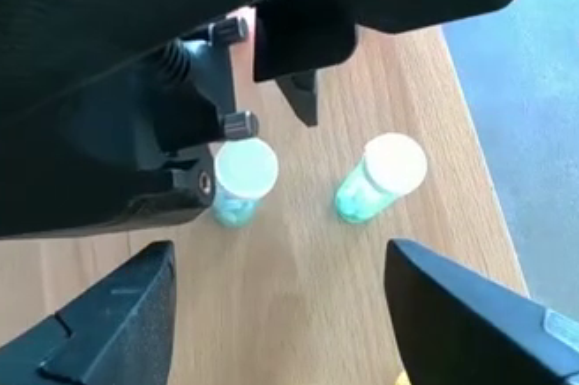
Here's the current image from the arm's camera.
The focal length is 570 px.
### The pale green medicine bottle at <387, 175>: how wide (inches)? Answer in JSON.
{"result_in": 0.9}

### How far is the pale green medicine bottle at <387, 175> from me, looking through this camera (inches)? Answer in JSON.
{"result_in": 9.4}

